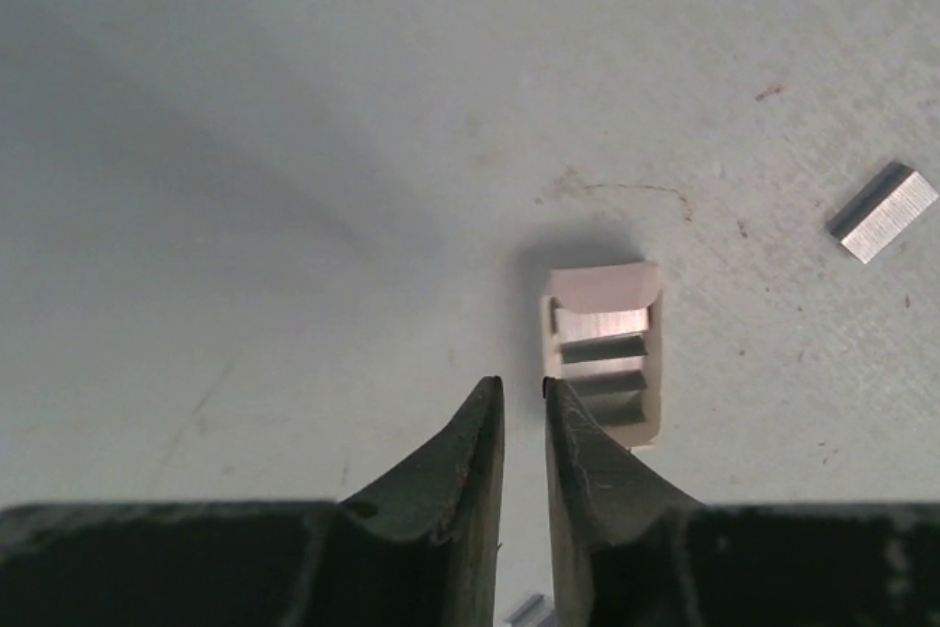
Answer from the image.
the small open box at (604, 349)–the staples at (883, 212) distance (millimetres) = 87
estimated width of the staples (millimetres) = 16
